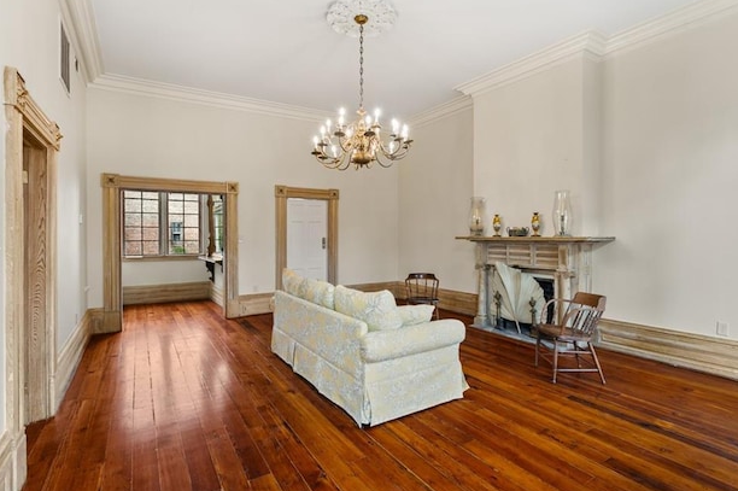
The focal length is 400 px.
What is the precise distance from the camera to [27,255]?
117 inches

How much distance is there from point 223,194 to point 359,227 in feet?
8.55

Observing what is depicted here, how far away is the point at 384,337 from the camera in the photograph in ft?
9.58

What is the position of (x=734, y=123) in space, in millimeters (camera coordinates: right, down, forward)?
(3466, -1152, 3705)

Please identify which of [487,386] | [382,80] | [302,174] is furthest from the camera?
[302,174]

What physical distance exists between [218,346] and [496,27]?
15.9 feet

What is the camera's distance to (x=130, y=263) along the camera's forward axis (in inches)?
310

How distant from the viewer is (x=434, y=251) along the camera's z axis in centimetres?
726

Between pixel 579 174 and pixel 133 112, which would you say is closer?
pixel 579 174

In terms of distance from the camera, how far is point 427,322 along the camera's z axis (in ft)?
10.6

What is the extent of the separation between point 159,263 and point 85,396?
16.6ft

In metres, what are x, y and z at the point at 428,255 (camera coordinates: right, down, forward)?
(1.12, 0.18, 7.42)

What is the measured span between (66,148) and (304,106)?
3.76 m

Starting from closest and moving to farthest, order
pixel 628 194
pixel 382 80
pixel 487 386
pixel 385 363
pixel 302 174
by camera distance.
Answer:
1. pixel 385 363
2. pixel 487 386
3. pixel 628 194
4. pixel 382 80
5. pixel 302 174

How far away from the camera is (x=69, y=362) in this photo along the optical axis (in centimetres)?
389

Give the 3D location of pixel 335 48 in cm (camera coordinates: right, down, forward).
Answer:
(-39, -235, 474)

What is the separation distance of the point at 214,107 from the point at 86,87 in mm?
1638

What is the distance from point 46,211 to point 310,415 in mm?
2555

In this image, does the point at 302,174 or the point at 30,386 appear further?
the point at 302,174

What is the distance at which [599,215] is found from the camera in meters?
4.70

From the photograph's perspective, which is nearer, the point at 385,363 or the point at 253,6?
the point at 385,363

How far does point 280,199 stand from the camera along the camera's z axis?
22.6 feet

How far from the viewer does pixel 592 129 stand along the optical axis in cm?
463
